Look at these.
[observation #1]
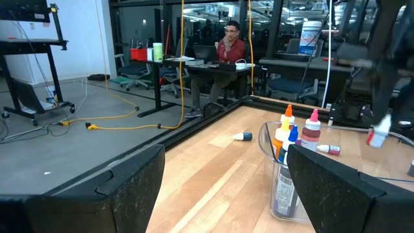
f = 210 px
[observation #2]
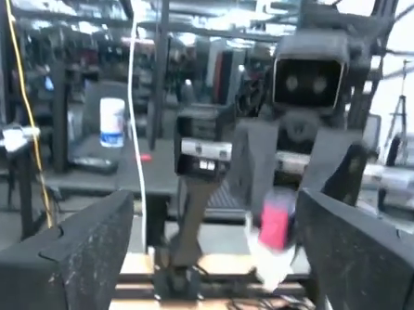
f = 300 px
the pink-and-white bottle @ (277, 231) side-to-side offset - right by 35 mm
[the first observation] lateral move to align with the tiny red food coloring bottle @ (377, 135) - right by 243 mm
